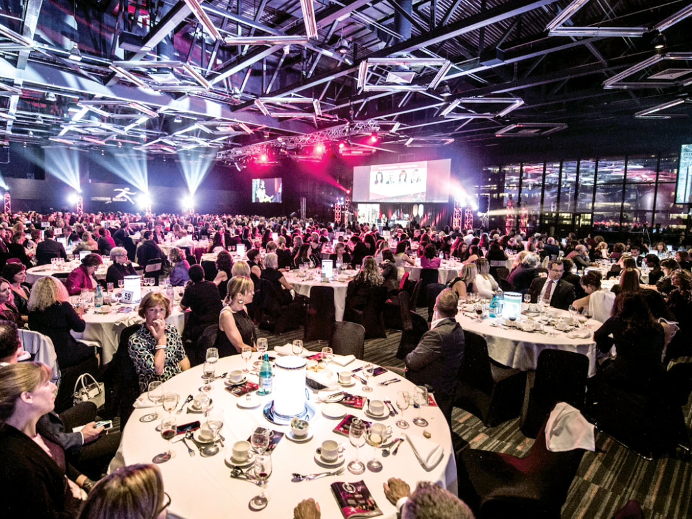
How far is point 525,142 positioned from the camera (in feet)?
49.5

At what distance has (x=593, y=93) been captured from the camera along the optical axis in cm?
909

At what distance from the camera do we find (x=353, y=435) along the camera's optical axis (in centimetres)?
201

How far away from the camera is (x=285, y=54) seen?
7.22 metres

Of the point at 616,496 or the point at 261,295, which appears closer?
the point at 616,496

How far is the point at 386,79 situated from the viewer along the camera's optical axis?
26.6 ft

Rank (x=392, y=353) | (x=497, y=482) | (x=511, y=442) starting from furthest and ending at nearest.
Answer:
1. (x=392, y=353)
2. (x=511, y=442)
3. (x=497, y=482)

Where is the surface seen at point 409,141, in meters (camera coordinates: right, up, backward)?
(2.36, 4.53, -14.75)

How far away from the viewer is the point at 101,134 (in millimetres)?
14855

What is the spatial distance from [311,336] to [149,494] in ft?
14.0

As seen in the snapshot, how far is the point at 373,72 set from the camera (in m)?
8.90

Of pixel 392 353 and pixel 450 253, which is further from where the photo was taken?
pixel 450 253

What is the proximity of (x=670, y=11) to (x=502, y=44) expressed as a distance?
97.4 inches

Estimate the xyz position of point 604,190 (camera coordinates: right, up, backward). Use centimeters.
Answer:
(877, 238, -1383)

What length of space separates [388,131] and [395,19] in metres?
7.21

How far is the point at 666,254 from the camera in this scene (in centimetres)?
1122

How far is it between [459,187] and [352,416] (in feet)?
52.0

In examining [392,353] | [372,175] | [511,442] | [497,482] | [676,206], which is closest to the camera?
[497,482]

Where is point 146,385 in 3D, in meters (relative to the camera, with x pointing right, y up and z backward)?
(-1.59, -1.00, -2.94)

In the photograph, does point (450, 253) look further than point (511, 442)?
Yes

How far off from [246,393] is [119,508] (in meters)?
1.54

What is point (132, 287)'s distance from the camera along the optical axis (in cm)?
477

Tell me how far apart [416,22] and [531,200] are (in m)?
11.3
